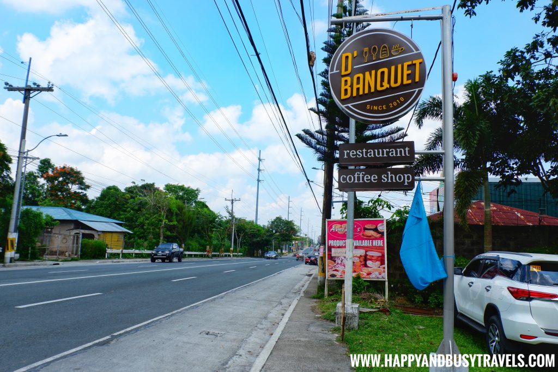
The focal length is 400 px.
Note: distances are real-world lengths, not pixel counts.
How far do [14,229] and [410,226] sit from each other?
25915 mm

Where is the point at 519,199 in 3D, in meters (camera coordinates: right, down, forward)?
(22.24, 1.26, 36.94)

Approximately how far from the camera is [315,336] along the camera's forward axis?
293 inches

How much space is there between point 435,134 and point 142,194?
178 feet

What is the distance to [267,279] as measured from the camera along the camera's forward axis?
70.2 ft

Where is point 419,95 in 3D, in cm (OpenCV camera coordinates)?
(187, -121, 532)

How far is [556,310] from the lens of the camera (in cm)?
526

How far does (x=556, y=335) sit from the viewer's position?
17.1ft

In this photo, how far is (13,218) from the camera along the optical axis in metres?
24.0

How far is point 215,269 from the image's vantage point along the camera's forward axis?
82.0ft

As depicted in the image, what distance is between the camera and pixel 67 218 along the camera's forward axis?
34.8 m

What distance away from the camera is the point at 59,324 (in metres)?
7.51

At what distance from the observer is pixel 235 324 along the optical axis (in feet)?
28.5

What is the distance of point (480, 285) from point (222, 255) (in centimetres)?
5459

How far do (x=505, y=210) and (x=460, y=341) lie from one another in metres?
13.5

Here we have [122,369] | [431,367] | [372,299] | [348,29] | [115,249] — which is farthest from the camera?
[115,249]

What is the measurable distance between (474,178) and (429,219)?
2035 mm

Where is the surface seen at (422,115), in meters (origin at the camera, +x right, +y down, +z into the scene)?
(5.80, -2.85, 16.17)

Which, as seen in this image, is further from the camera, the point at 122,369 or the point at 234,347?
the point at 234,347

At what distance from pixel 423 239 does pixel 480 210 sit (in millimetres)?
14288

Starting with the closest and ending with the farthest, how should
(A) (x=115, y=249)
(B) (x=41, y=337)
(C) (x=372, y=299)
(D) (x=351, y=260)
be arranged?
(B) (x=41, y=337) < (D) (x=351, y=260) < (C) (x=372, y=299) < (A) (x=115, y=249)

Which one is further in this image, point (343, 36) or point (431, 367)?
point (343, 36)

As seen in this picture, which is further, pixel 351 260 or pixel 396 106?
pixel 351 260
